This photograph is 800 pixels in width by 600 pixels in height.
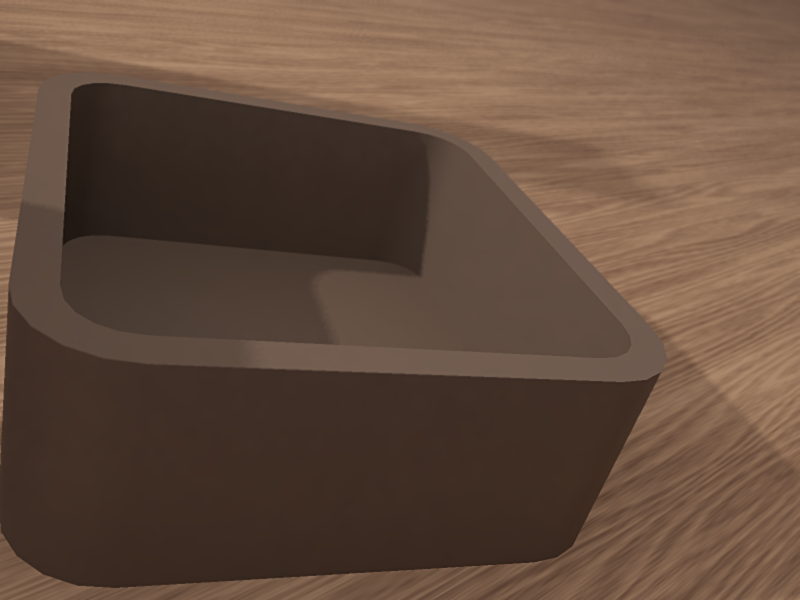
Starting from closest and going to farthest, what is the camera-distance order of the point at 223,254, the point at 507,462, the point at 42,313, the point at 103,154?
the point at 42,313
the point at 507,462
the point at 103,154
the point at 223,254

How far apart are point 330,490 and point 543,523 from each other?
1.89 inches

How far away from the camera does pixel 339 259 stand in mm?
259

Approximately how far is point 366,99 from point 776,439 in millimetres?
265

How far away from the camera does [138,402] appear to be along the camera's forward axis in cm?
12.2

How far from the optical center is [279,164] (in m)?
0.238

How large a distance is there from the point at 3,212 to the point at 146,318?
6.6cm

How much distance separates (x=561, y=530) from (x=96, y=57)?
304 mm

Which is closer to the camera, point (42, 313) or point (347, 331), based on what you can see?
point (42, 313)

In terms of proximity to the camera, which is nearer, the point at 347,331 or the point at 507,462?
the point at 507,462

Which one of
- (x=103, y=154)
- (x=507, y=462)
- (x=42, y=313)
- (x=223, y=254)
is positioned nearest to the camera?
(x=42, y=313)

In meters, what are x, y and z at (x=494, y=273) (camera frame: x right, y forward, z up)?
(0.025, 0.221, 0.007)

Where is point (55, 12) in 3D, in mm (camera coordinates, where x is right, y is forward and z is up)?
(-170, 412, 142)

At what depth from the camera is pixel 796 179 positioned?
0.527 metres

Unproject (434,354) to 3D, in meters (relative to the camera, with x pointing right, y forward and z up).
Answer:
(0.006, 0.141, -0.009)

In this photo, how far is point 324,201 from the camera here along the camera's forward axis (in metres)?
0.248

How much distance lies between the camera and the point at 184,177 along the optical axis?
0.759 feet

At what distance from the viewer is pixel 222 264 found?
0.237m

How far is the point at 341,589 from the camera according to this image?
153 mm

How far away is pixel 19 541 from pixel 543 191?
0.932 feet

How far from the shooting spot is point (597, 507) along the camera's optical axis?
0.634 feet

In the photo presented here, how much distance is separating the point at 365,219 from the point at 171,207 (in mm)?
58
